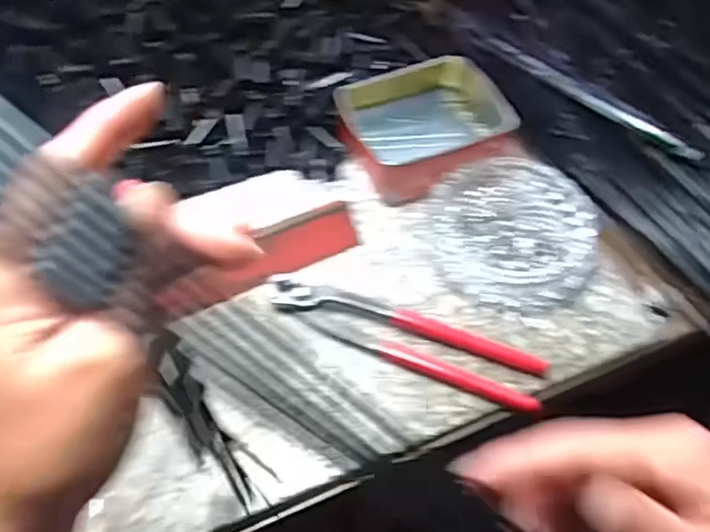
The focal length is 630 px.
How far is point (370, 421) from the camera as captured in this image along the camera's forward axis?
1.419 feet

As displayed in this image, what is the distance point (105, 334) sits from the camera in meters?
0.179

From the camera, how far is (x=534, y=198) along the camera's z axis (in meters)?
0.502

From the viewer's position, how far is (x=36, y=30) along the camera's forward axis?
1.718ft

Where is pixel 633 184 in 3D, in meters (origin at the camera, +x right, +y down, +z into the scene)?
(0.226, -0.066, 0.509)

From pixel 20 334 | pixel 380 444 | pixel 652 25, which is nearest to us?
pixel 20 334

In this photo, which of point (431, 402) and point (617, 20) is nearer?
point (431, 402)

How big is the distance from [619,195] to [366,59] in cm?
24.8

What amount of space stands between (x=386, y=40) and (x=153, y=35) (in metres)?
0.220

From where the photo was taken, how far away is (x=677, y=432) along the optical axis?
0.215 m

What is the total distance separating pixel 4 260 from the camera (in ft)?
0.571

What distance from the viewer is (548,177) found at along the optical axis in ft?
1.649

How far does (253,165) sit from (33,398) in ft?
1.306

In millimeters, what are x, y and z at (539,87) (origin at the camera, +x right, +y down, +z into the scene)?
(161, -156, 550)

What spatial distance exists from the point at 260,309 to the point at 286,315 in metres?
0.019

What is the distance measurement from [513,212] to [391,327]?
144mm

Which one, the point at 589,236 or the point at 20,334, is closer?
the point at 20,334

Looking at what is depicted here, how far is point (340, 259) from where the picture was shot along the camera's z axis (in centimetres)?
48.2

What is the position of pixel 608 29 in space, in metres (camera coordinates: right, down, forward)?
(0.236, -0.221, 0.585)

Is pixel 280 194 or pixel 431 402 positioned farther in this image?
pixel 280 194

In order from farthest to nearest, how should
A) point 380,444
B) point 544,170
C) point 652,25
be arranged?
point 652,25
point 544,170
point 380,444

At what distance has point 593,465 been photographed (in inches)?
8.32

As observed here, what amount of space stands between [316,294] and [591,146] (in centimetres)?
26.6
